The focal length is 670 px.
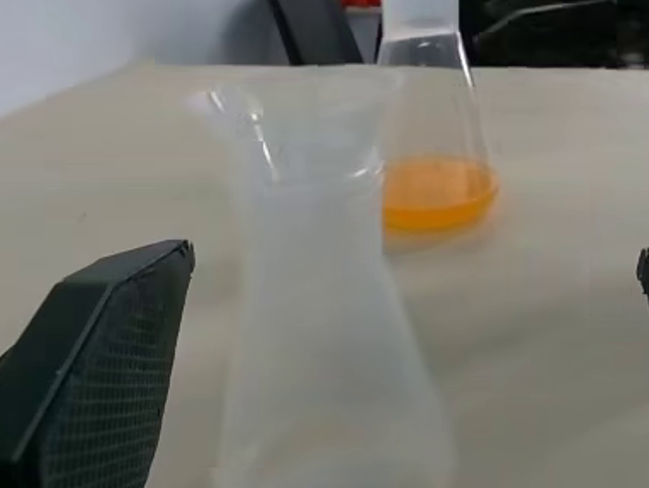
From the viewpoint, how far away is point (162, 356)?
0.09 meters

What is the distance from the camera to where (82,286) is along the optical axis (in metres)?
0.08

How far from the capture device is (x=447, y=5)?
307 mm

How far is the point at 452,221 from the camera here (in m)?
0.38

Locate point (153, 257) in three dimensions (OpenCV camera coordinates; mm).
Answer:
(-22, 2, 90)

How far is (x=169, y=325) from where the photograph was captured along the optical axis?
0.09 metres

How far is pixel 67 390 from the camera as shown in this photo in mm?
64

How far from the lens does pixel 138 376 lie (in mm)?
79

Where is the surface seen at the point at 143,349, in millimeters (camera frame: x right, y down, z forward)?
(-21, 12, 81)

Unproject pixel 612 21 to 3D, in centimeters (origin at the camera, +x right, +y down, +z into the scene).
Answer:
(14.1, -10.9, 31.6)

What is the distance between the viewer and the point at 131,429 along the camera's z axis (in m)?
0.08

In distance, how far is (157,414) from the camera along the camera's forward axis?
8.7 cm

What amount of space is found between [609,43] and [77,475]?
0.33 metres
